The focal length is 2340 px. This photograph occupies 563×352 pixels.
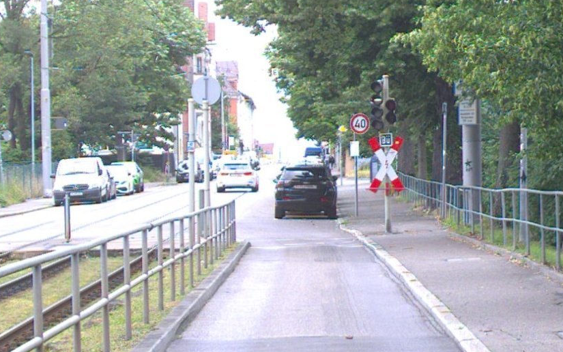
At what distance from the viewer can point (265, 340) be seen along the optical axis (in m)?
20.4

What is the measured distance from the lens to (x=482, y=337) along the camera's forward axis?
18.9m

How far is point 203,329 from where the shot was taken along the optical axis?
20922 millimetres

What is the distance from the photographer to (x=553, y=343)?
18.0m

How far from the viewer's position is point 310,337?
20.5 meters

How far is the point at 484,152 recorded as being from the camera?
62.2 m

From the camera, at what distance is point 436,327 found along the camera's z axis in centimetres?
2185
